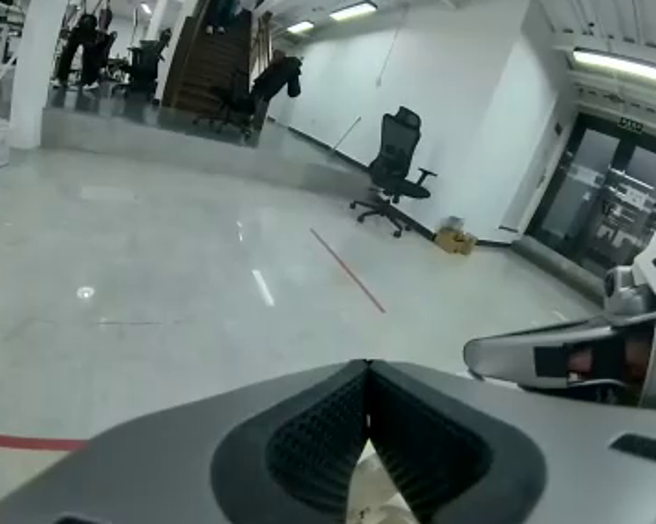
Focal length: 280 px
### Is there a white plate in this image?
No.

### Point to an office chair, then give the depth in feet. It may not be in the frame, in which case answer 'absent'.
(394, 160), 8 feet

